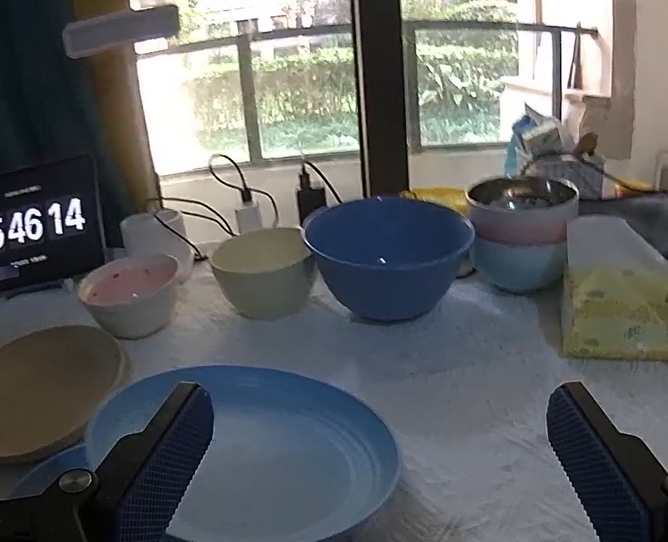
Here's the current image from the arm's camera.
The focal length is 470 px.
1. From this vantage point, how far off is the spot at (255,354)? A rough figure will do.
around 0.43 m
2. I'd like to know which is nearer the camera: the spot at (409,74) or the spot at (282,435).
the spot at (282,435)
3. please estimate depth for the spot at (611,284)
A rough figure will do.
around 0.34 m
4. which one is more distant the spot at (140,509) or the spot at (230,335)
the spot at (230,335)
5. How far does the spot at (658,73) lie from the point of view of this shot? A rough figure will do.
around 1.78 m
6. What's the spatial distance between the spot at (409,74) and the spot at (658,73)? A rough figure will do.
around 1.30 m
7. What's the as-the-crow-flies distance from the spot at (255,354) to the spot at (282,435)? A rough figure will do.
around 0.12 m
